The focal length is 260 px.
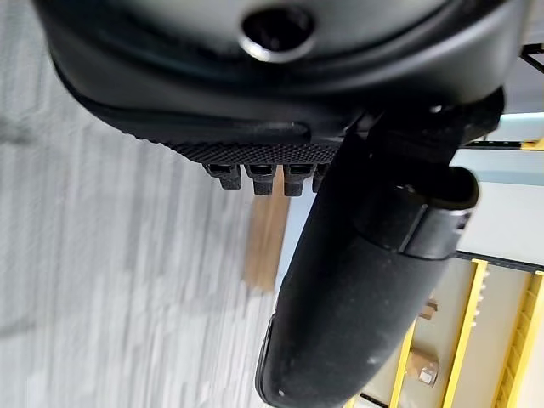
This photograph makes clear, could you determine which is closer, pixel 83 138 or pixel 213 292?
pixel 83 138

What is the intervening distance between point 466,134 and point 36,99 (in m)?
0.65

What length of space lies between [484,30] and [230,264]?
3.312 ft

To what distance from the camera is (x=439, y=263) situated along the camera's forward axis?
0.06 m

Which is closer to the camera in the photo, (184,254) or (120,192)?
(120,192)

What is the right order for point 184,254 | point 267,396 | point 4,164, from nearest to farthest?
point 267,396 < point 4,164 < point 184,254

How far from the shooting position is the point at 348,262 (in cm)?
6.2

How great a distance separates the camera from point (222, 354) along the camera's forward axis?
1.04 metres

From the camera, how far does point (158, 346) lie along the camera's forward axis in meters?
0.79

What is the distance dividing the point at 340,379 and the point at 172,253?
0.77 meters

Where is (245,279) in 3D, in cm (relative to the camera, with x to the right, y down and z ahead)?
(-17.0, 27.0, 109.0)

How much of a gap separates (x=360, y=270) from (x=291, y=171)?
8.2cm

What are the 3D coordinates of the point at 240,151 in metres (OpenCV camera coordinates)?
(-0.015, -0.021, 0.086)

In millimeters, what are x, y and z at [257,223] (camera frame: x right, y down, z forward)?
(-110, 30, 1003)

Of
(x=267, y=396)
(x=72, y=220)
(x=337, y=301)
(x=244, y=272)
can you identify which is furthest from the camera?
(x=244, y=272)

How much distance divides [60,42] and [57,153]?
0.60m

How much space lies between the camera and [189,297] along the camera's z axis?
33.45 inches

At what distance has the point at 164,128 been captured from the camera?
0.207ft

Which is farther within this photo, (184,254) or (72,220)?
(184,254)

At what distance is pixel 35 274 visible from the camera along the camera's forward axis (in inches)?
19.52

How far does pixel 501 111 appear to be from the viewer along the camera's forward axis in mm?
52

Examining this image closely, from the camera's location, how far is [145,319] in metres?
0.74

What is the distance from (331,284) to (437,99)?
0.152 feet
